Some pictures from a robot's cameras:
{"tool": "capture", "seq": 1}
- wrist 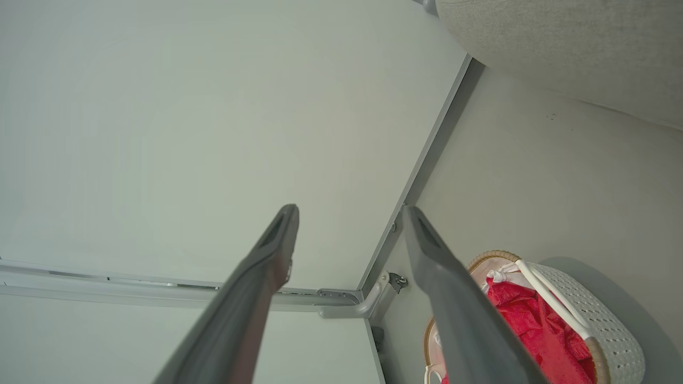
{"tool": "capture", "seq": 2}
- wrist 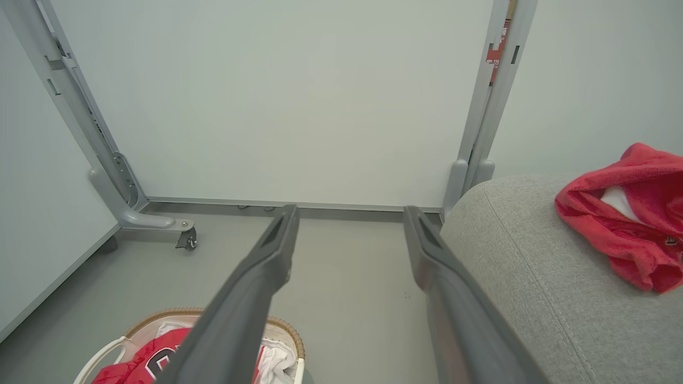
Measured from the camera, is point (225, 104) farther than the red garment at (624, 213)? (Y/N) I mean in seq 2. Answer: Y.
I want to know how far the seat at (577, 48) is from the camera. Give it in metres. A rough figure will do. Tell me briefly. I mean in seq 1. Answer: Its depth is about 0.20 metres.
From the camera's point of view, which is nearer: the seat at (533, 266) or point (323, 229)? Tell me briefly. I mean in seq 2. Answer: Looks like the seat at (533, 266).
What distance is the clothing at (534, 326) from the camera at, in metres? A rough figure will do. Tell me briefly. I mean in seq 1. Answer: Roughly 0.35 metres.
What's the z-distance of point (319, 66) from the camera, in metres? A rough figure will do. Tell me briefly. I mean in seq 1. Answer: 0.62 metres or so.
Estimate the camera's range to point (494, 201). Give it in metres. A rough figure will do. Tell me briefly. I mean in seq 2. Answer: Roughly 0.38 metres.
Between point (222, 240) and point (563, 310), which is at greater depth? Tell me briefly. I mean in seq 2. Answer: point (222, 240)
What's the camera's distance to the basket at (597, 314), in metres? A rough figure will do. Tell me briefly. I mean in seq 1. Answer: 0.30 metres or so.
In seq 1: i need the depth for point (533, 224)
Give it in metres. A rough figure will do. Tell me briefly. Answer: I'd estimate 0.50 metres.
